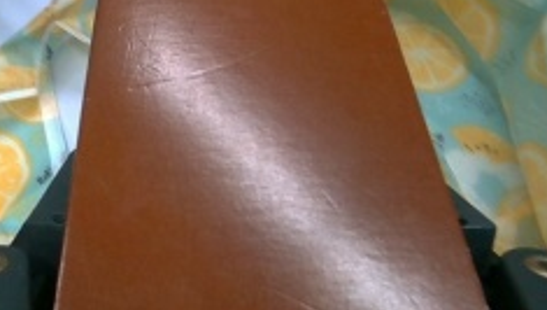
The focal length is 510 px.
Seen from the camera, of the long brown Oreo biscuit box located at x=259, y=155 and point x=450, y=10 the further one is point x=450, y=10.
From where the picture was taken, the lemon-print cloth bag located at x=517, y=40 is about 25.8 cm away.
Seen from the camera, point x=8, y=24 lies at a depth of 26.0 cm.
